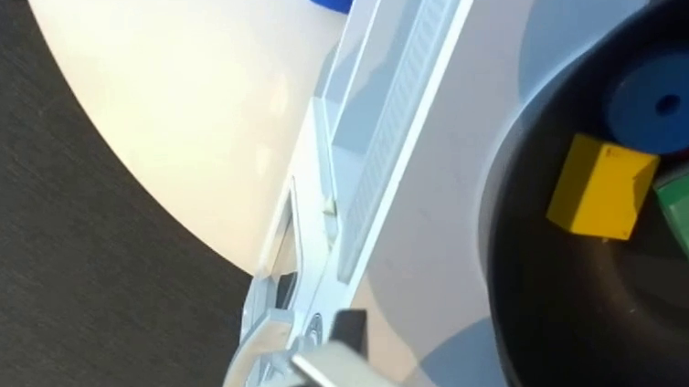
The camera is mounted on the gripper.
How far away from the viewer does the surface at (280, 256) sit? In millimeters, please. 657
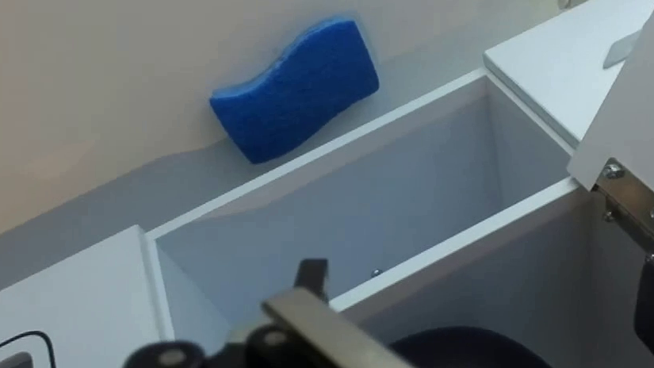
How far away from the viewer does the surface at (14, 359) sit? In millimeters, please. 331
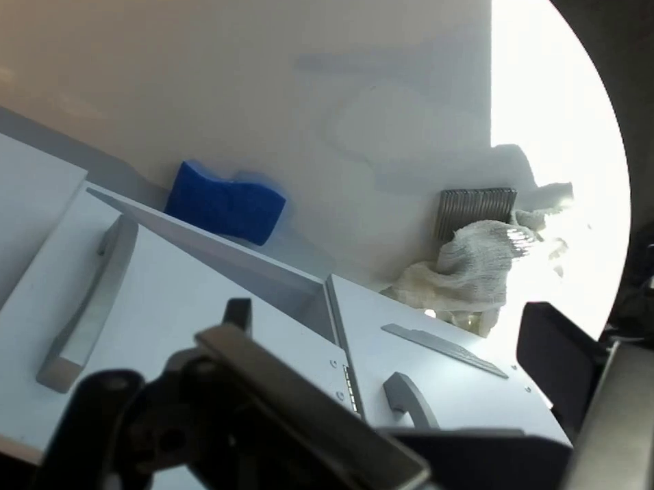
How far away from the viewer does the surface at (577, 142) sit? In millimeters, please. 542
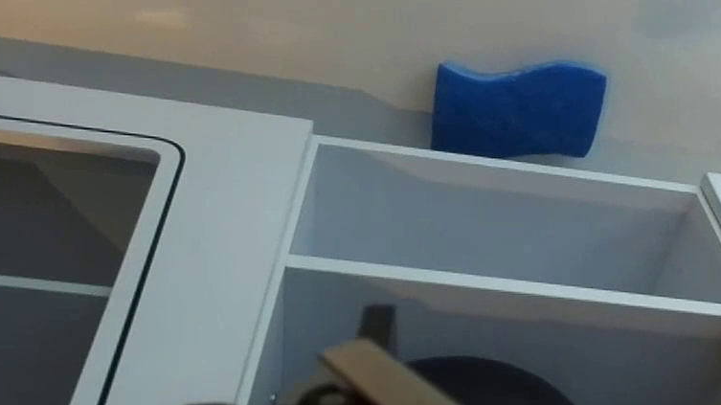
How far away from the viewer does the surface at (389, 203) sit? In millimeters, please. 448
